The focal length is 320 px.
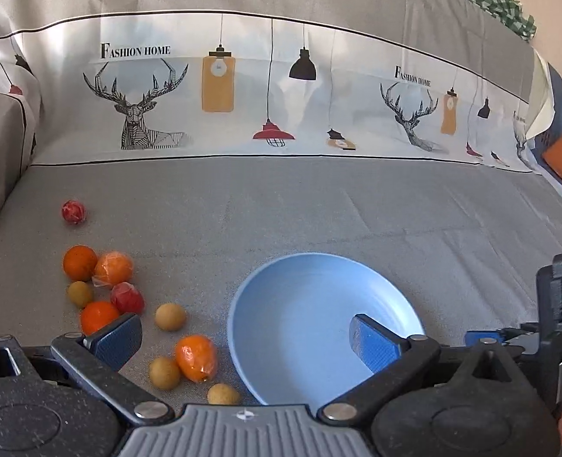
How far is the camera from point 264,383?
25.2 cm

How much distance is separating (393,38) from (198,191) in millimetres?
560

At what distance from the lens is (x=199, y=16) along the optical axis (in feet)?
1.55

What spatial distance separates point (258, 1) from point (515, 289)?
0.67 metres

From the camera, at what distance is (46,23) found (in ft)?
1.18

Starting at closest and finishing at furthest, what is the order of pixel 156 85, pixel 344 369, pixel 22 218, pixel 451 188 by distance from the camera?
pixel 344 369, pixel 22 218, pixel 156 85, pixel 451 188

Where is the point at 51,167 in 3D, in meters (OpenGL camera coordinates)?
(-0.358, 0.102, -0.409)

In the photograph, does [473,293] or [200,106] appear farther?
[200,106]

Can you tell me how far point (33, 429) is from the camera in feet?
0.13

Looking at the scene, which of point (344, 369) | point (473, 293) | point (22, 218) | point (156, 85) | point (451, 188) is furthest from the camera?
point (451, 188)

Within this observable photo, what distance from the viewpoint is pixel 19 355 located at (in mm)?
63

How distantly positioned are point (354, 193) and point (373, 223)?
0.07 meters

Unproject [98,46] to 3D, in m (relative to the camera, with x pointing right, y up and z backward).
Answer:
(-0.308, 0.325, -0.431)

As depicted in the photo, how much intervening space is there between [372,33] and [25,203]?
2.357 feet

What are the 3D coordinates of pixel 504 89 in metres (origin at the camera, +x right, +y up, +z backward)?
(0.738, 0.451, -0.787)

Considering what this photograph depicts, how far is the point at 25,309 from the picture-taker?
0.788ft

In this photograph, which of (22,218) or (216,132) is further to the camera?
(216,132)

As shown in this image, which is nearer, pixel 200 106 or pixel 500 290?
pixel 500 290

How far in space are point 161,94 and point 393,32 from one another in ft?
1.71

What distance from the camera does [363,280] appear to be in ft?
1.17

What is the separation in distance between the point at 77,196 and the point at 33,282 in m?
0.15

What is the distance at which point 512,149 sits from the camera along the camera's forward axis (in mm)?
897

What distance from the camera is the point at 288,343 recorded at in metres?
0.29
